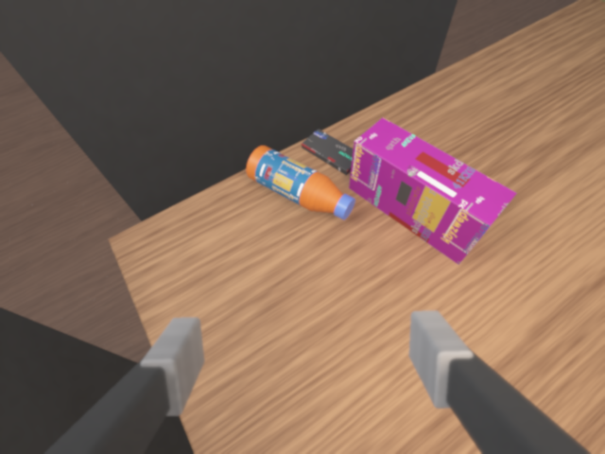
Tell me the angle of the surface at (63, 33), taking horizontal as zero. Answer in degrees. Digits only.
90
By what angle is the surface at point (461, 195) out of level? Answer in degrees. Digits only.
0
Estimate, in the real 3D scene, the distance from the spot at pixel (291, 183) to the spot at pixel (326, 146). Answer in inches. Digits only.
4.4
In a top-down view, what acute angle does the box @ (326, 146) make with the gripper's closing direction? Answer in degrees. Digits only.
43
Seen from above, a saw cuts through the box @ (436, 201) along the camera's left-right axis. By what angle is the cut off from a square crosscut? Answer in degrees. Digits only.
41
